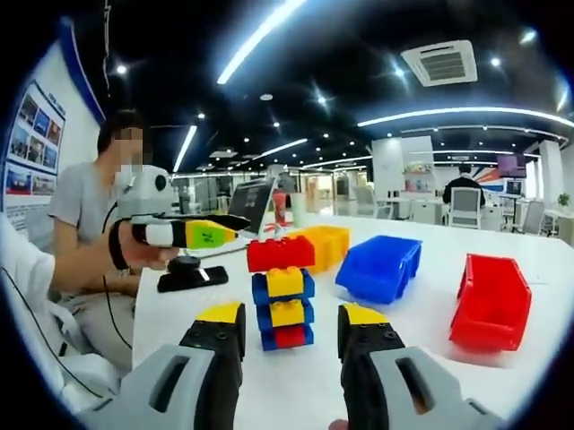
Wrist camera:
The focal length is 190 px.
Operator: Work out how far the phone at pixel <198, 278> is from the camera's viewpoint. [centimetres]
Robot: 37.0 cm
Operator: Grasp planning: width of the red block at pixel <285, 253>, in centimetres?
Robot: 2.7 cm
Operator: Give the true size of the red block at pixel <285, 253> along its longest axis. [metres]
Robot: 0.062 m
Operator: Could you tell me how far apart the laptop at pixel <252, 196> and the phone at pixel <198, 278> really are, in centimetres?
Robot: 45.8 cm
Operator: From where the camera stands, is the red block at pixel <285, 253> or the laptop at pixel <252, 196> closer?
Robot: the red block
